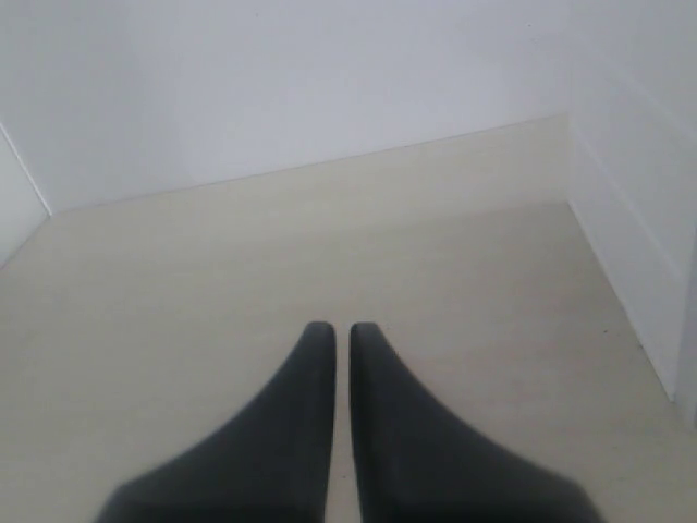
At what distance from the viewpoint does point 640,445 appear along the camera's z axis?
256mm

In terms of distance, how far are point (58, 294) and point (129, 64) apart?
0.219 meters

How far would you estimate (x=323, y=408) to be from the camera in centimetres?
7.9

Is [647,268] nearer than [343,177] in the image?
Yes

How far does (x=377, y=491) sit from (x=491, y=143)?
20.53 inches

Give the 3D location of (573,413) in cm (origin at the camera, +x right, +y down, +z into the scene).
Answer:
(11.6, 9.0, 27.6)

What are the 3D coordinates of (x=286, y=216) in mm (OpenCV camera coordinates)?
(-56, -20, 504)

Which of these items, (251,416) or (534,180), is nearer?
(251,416)

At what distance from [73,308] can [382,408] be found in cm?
43.7

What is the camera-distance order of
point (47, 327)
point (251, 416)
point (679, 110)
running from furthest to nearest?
point (47, 327), point (679, 110), point (251, 416)

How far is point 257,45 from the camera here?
1.636 ft

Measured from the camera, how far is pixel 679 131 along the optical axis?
234mm

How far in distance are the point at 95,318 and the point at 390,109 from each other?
32.7 cm

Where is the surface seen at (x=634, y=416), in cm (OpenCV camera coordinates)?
(14.3, 8.9, 26.8)

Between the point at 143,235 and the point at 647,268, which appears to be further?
the point at 143,235

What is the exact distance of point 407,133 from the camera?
550 mm

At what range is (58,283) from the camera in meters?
0.485

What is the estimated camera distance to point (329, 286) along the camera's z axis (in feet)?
1.315

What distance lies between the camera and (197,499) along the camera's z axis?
52 millimetres

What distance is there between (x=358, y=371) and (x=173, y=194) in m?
0.546

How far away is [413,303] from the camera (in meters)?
0.366

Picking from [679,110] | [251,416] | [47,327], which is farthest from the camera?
[47,327]
